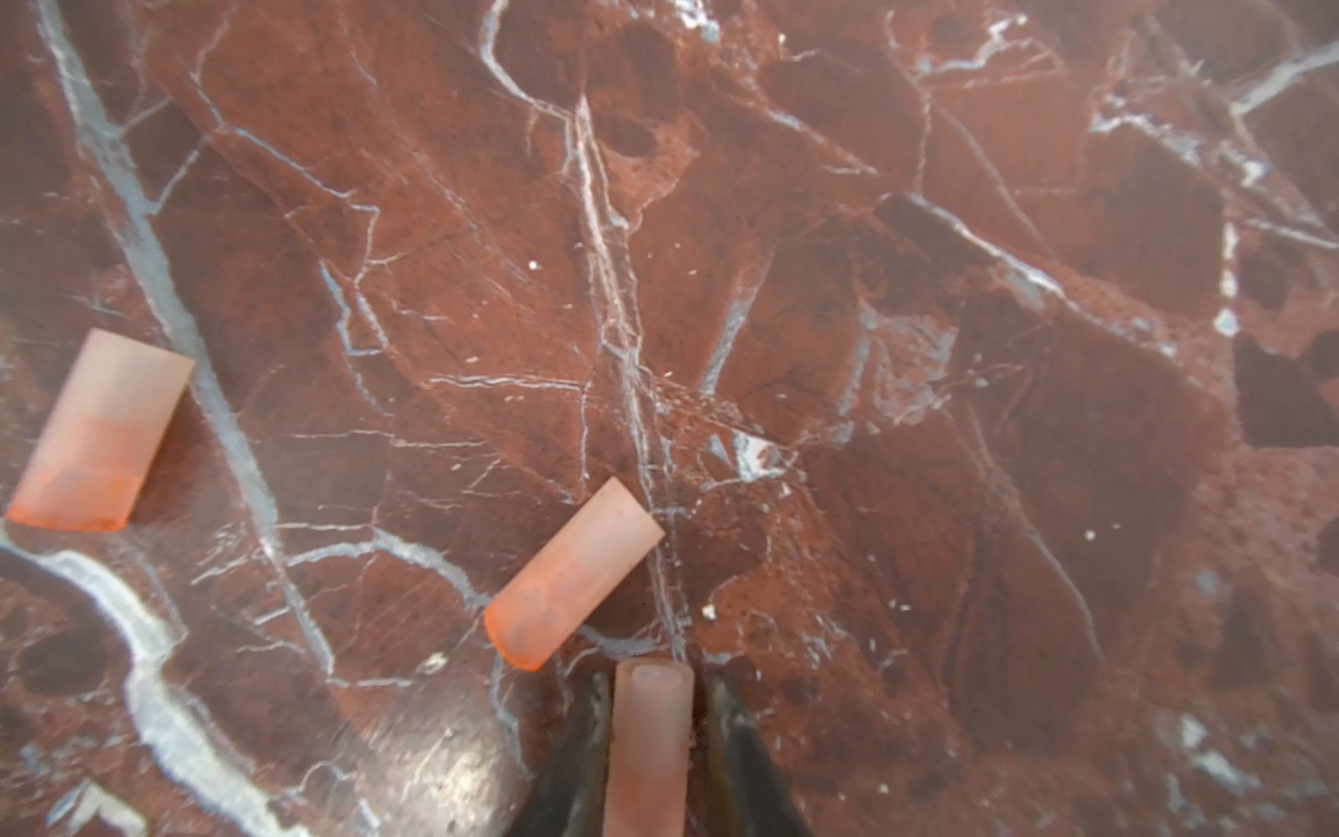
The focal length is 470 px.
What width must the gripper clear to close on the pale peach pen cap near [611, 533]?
1.5 cm.
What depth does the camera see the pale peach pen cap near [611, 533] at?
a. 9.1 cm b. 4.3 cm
a. 9.1 cm
